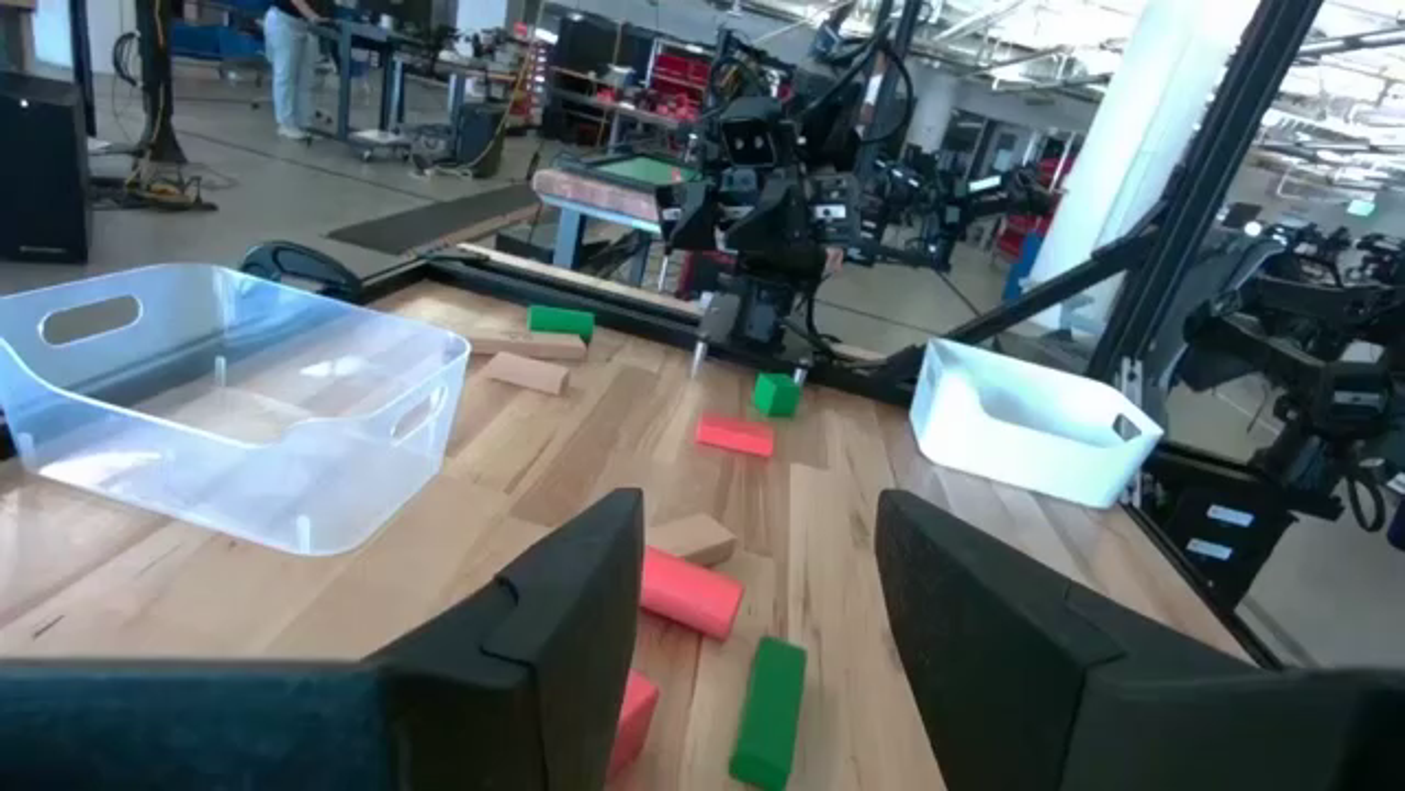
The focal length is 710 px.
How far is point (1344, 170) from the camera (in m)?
3.408
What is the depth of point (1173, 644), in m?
0.064
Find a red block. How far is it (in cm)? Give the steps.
Position in the image: (690, 594)
Edges: (676, 620), (697, 567)
Apparent size = √((697 − 676)² + (620 − 567)²) = 57 px
Real size ≈ 2.8 cm
Depth = focal length × real size ÷ apparent size = 710 × 2.8 ÷ 57 = 34.9 cm
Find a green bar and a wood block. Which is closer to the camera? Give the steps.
Green bar: pixel (762, 754), depth ≈ 28.3 cm
Wood block: pixel (514, 370), depth ≈ 59.5 cm
Compare the depths: 28.3 < 59.5
Closer: green bar
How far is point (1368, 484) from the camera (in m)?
0.724
